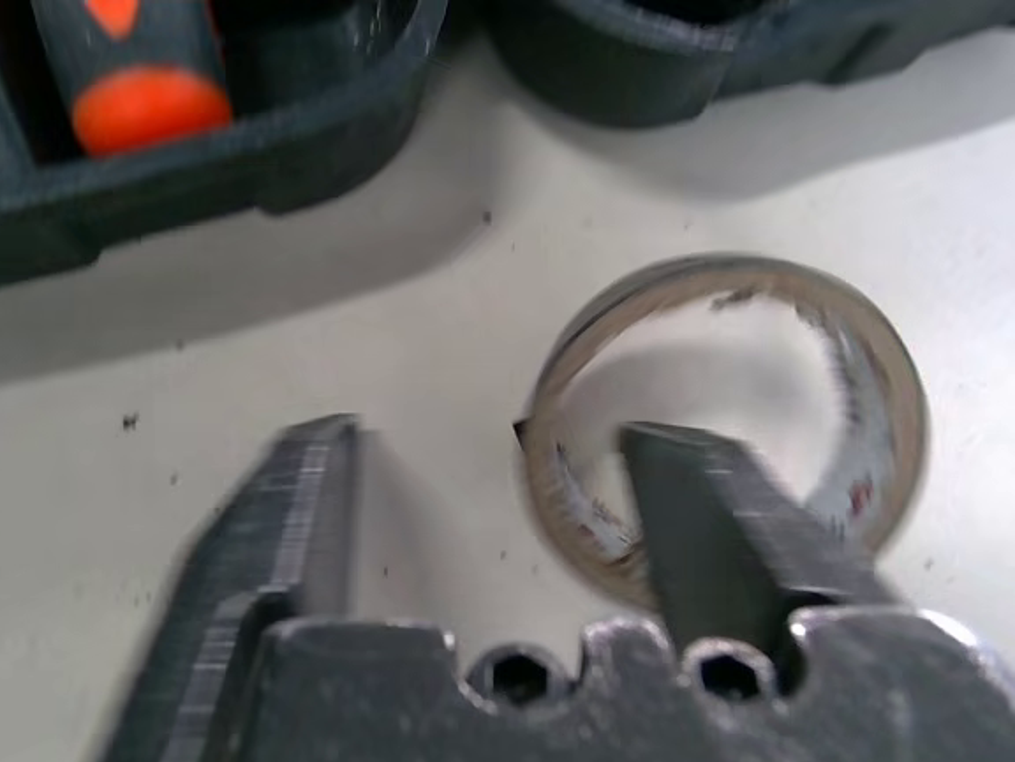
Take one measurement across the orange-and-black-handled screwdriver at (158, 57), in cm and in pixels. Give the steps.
Real span ≈ 2.2 cm
Edge pixels: (57, 81), (217, 44)
Apparent span = √((217 − 57)² + (81 − 44)²) = 164 px
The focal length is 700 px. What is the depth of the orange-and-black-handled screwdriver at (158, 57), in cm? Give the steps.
Depth = focal length × real span / apparent span = 700 × 2.2 / 164 = 9.4 cm
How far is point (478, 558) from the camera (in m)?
0.11
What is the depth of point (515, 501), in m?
0.12
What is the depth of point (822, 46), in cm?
11.3
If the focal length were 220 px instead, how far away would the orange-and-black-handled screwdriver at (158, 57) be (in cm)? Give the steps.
Depth = focal length × real span / apparent span = 220 × 2.2 / 164 = 3.0 cm
